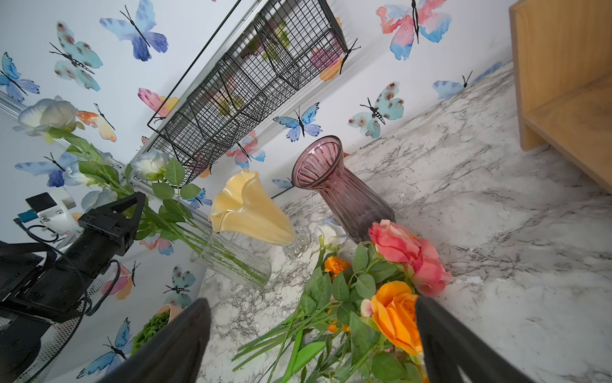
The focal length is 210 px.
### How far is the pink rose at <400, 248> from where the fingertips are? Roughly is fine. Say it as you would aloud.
ten inches

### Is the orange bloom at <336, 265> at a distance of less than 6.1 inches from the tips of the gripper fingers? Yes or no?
no

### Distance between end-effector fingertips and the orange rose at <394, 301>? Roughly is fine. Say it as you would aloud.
eight inches

